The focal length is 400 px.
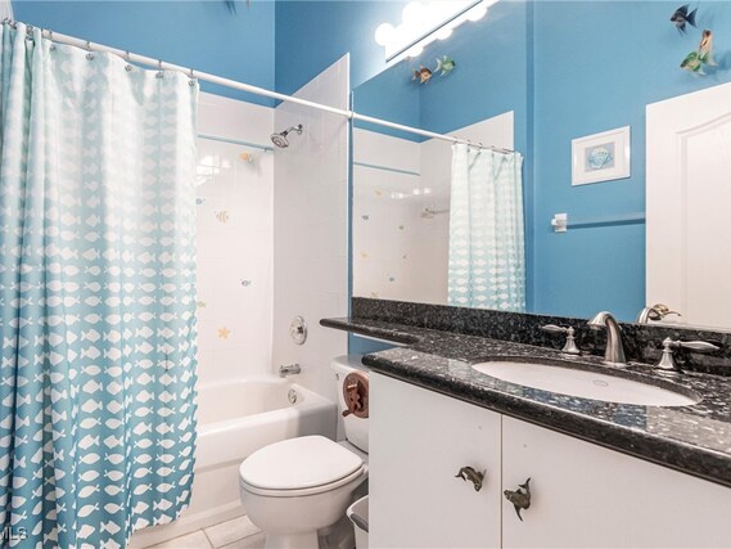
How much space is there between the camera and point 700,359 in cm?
87

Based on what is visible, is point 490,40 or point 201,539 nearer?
point 490,40

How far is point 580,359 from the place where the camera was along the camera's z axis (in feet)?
3.21

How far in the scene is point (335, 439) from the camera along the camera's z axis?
196 centimetres

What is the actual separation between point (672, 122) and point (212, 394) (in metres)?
2.34

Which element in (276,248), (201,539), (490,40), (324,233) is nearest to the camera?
(490,40)

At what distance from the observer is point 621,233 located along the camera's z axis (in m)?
1.04

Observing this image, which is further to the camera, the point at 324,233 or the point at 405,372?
the point at 324,233

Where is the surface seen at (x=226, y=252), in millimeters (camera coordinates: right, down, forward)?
(-855, -134, 2431)

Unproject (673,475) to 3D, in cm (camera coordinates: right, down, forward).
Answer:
(39, 25, 53)

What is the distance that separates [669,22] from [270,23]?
93.0 inches

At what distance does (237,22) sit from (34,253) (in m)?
1.97

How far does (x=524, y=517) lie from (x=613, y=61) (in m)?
1.09

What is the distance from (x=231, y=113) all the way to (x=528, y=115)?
1841 mm

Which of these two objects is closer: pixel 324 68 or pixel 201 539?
pixel 201 539

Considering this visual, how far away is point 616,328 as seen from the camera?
0.96 metres

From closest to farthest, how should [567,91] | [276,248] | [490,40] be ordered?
[567,91]
[490,40]
[276,248]

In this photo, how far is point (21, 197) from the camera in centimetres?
124

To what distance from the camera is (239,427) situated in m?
1.69

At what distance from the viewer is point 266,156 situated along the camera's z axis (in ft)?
8.46

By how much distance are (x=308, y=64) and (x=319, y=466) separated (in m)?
2.10

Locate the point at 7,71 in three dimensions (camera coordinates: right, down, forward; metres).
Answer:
(-1.14, -0.65, 1.23)

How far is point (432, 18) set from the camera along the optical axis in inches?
61.4
